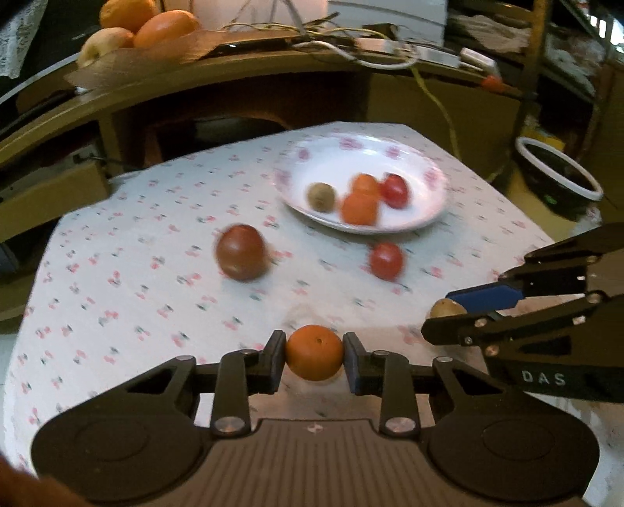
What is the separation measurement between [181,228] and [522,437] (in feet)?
0.939

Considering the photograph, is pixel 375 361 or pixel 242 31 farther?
pixel 242 31

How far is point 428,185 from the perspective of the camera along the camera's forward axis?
0.280 metres

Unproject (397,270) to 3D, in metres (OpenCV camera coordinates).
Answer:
(0.062, 0.001, 0.212)

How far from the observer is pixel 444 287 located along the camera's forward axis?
21.7 cm

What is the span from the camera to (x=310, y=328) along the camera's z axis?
0.451ft

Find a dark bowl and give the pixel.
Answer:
(557, 175)

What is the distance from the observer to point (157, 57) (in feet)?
0.745

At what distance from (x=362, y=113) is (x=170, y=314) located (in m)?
0.428

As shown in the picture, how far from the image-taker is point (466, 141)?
0.501 meters

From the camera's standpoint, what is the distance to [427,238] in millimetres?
253

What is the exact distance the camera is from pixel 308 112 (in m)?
0.447

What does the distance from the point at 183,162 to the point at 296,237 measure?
219 millimetres

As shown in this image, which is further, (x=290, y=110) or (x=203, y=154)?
(x=290, y=110)

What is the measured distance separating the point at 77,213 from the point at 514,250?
0.516 m

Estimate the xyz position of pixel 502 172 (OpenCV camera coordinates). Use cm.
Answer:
(48.1, -25.0, 60.1)

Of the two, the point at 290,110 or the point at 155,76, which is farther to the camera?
the point at 290,110

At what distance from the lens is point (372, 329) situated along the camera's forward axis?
0.193 meters
